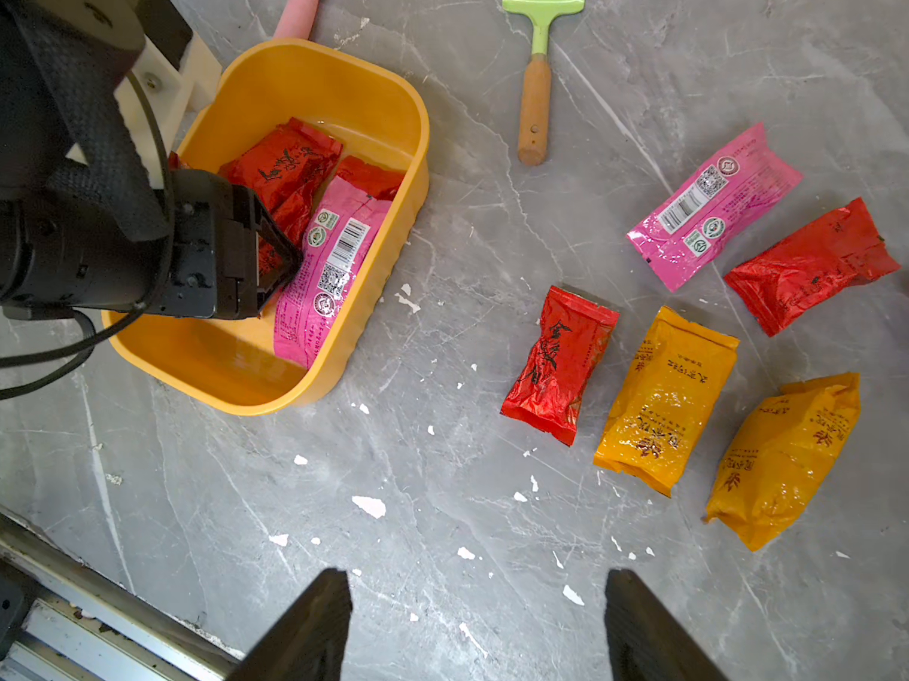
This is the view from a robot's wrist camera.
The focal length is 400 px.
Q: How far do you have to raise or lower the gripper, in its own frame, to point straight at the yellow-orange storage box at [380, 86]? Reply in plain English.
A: In the wrist view, the vertical jog that puts the tool tip in line with the yellow-orange storage box at [380, 86] is 12.4 cm up.
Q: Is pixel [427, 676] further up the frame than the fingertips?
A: No.
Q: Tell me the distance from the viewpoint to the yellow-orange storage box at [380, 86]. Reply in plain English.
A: The camera is separated from the yellow-orange storage box at [380, 86] by 29.6 cm.
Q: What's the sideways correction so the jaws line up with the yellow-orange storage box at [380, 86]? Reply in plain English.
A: I need to move sideways to line up with the yellow-orange storage box at [380, 86], and the move is 6.7 cm left.
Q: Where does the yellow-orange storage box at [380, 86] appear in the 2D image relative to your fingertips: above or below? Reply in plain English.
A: In the 2D image, the yellow-orange storage box at [380, 86] is above the fingertips.
